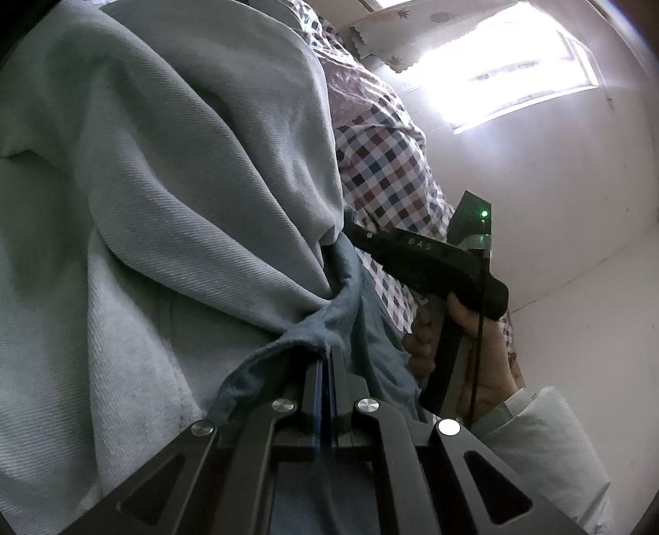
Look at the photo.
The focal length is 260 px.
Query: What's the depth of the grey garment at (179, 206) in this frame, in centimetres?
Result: ~8.2 cm
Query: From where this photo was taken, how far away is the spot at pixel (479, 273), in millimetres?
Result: ~196 mm
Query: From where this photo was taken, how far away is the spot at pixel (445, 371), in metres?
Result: ~0.203 m
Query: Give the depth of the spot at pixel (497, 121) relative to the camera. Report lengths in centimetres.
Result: ~86.0 cm
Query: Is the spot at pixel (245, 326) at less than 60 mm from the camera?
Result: no
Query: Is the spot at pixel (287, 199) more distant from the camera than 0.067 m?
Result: yes
